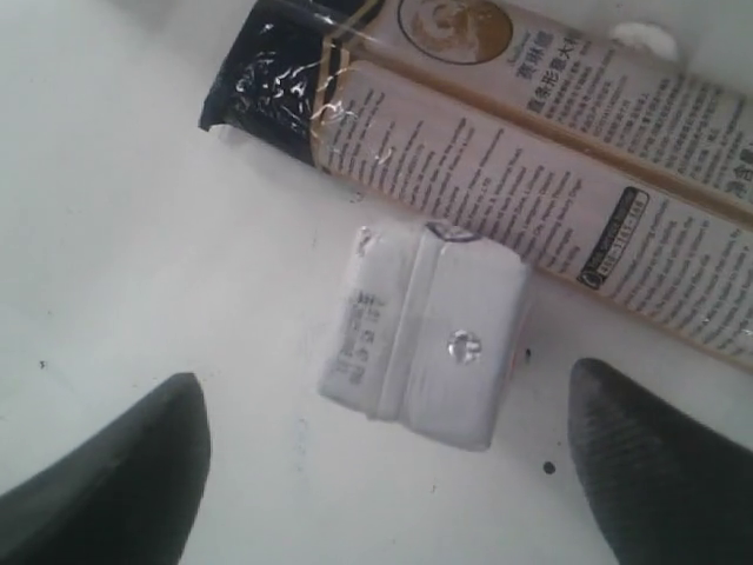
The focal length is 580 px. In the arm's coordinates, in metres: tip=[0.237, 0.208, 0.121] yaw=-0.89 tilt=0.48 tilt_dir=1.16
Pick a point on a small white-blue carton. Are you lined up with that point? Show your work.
Small white-blue carton: pixel (425, 334)
Spot straight below the gripper: (392, 409)
Gap right in the picture ≈ 0.007 m
Gap up in the picture ≈ 0.017 m
Picture right, in the arm's axes = (cos(yaw), sin(yaw)) = (cos(-0.89), sin(-0.89)) = (0.629, -0.777)
Picture up, in the arm's axes = (-sin(yaw), cos(yaw)) = (0.777, 0.629)
Move = gap right · picture right + gap up · picture up = 0.007 · (0.629, -0.777) + 0.017 · (0.777, 0.629) = (0.018, 0.005) m
Goal = tip + move = (0.237, 0.208) + (0.018, 0.005) = (0.255, 0.213) m
Length of the move = √(0.018² + 0.005²) = 0.019 m
Lined up (within 0.02 m)? 0.019 < 0.02, so yes
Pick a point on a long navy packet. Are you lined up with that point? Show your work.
Long navy packet: pixel (530, 178)
Spot straight below the gripper: (392, 409)
Gap right in the picture ≈ 0.034 m
Gap up in the picture ≈ 0.067 m
Picture right, in the arm's axes = (cos(yaw), sin(yaw)) = (cos(-0.89), sin(-0.89)) = (0.629, -0.777)
Picture up, in the arm's axes = (-sin(yaw), cos(yaw)) = (0.777, 0.629)
Move = gap right · picture right + gap up · picture up = 0.034 · (0.629, -0.777) + 0.067 · (0.777, 0.629) = (0.073, 0.016) m
Goal = tip + move = (0.237, 0.208) + (0.073, 0.016) = (0.310, 0.224) m
Length of the move = √(0.073² + 0.016²) = 0.075 m
Lined up (within 0.02 m)? 0.075 ≥ 0.02, so no
